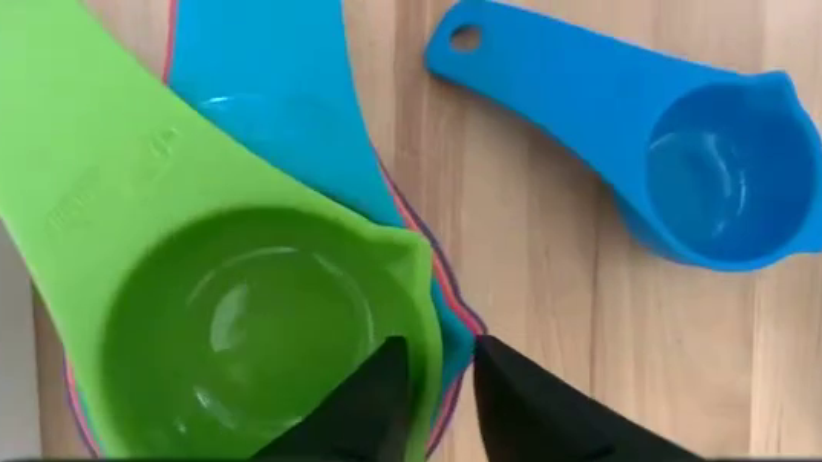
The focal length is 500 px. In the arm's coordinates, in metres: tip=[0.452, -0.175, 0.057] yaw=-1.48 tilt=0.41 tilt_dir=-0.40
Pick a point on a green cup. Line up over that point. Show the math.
Green cup: at (234, 320)
Spot straight below the gripper: (443, 366)
Offset right in the image ~ -0.046 m
Offset up in the image ~ 0.010 m
Image right, in the arm's axes = (cos(yaw), sin(yaw)) = (cos(-1.48), sin(-1.48)) = (0.091, -0.996)
Image up, in the arm's axes = (-sin(yaw), cos(yaw)) = (0.996, 0.091)
Move = offset right * image right + offset up * image up = -0.046 * (0.091, -0.996) + 0.010 * (0.996, 0.091) = (0.006, 0.047) m
New position = tip + move = (0.452, -0.175) + (0.006, 0.047) = (0.458, -0.128) m
Length of the move = sqrt(0.006**2 + 0.047**2) = 0.047 m
Already lined up (within 0.02 m)? 0.047 >= 0.02, so no
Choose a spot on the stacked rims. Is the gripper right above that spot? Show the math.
Stacked rims: at (437, 334)
Spot straight below the gripper: (443, 366)
Offset right in the image ~ -0.002 m
Offset up in the image ~ 0.008 m
Image right, in the arm's axes = (cos(yaw), sin(yaw)) = (cos(-1.48), sin(-1.48)) = (0.091, -0.996)
Image up, in the arm's axes = (-sin(yaw), cos(yaw)) = (0.996, 0.091)
Move = offset right * image right + offset up * image up = -0.002 * (0.091, -0.996) + 0.008 * (0.996, 0.091) = (0.008, 0.003) m
New position = tip + move = (0.452, -0.175) + (0.008, 0.003) = (0.460, -0.172) m
Length of the move = sqrt(0.008**2 + 0.003**2) = 0.009 m
Lined up (within 0.02 m)? 0.009 < 0.02, so yes
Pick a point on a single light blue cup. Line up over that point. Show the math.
Single light blue cup: at (714, 169)
Spot straight below the gripper: (443, 366)
Offset right in the image ~ 0.113 m
Offset up in the image ~ 0.059 m
Image right, in the arm's axes = (cos(yaw), sin(yaw)) = (cos(-1.48), sin(-1.48)) = (0.091, -0.996)
Image up, in the arm's axes = (-sin(yaw), cos(yaw)) = (0.996, 0.091)
Move = offset right * image right + offset up * image up = 0.113 * (0.091, -0.996) + 0.059 * (0.996, 0.091) = (0.069, -0.107) m
New position = tip + move = (0.452, -0.175) + (0.069, -0.107) = (0.521, -0.282) m
Length of the move = sqrt(0.069**2 + (-0.107)**2) = 0.127 m
Already lined up (within 0.02 m)? 0.127 >= 0.02, so no
